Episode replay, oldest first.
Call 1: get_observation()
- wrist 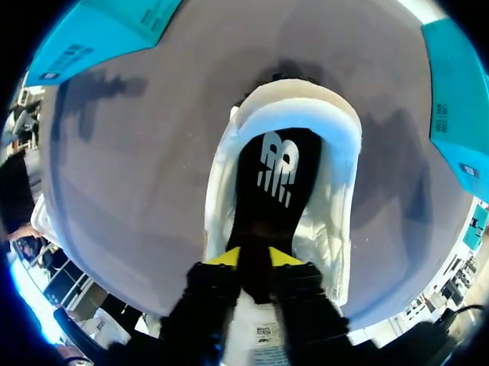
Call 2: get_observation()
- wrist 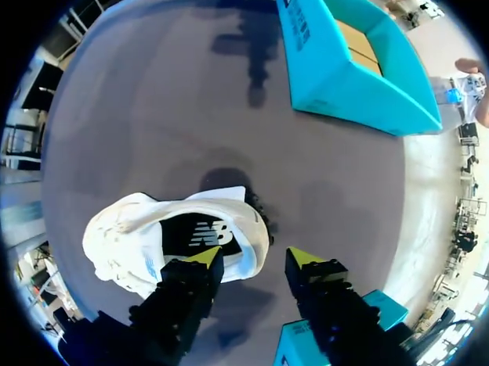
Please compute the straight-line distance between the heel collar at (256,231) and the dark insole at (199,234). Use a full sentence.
The direct distance between the heel collar at (256,231) and the dark insole at (199,234) works out to 0.081 meters.
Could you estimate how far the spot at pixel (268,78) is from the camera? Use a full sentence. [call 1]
Relative to the camera, the spot at pixel (268,78) sits at a depth of 0.138 meters.
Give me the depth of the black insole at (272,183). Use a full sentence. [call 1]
The depth of the black insole at (272,183) is 0.126 meters.
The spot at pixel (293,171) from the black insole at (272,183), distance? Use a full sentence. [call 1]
The 3D distance between the spot at pixel (293,171) and the black insole at (272,183) comes to 0.019 meters.
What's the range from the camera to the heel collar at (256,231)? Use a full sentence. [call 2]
The heel collar at (256,231) sits 0.132 meters from the camera.
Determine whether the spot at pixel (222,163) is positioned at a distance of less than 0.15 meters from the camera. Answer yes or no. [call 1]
yes
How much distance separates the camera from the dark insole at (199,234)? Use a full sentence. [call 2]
The dark insole at (199,234) sits 0.180 meters from the camera.
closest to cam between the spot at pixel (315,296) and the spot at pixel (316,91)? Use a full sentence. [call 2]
Looking at the spot at pixel (315,296) and the spot at pixel (316,91), the camera sits closer to the spot at pixel (315,296).
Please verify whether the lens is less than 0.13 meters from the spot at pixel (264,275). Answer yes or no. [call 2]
no
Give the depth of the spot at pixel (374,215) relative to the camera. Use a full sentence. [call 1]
The camera sees the spot at pixel (374,215) at a depth of 0.173 meters.
